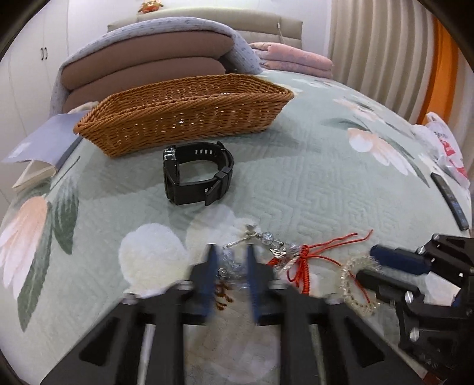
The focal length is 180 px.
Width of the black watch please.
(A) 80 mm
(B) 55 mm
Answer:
(B)
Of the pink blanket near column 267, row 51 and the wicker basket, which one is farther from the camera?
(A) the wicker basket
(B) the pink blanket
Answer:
(B)
